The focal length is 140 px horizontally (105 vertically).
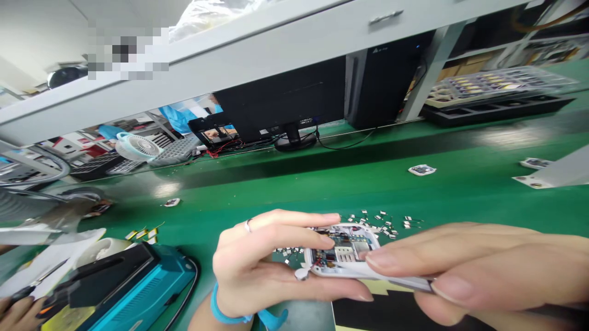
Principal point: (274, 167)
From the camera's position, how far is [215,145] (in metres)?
0.76

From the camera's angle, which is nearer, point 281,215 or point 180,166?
point 281,215

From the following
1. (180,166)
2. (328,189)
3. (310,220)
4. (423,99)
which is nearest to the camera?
(310,220)

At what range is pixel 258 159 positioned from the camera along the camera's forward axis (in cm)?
64.7

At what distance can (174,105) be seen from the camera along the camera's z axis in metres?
1.15

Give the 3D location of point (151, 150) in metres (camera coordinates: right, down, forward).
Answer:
(-0.772, -0.145, 0.897)

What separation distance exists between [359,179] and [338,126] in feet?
1.26

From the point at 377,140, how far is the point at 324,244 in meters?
0.60

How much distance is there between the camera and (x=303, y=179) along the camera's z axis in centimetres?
46.1

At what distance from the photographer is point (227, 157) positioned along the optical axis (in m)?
0.73

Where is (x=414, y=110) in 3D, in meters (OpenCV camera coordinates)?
(0.534, -0.290, 0.543)

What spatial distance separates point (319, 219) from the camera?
0.10m

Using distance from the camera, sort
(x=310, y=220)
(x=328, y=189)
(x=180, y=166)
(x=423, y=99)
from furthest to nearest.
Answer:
(x=180, y=166) > (x=423, y=99) > (x=328, y=189) > (x=310, y=220)

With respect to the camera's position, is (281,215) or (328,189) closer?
(281,215)

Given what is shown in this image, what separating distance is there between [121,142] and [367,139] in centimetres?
120.1

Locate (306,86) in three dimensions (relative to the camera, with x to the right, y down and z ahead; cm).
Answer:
(10.9, -36.8, 48.4)

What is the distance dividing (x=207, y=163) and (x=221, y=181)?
6.80 inches

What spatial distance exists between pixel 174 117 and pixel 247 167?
1056 millimetres

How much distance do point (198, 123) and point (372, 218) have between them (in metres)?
0.78

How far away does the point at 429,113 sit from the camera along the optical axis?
0.55 m

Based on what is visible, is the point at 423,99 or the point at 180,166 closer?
the point at 423,99

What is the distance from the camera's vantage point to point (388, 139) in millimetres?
522

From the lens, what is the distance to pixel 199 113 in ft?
4.00
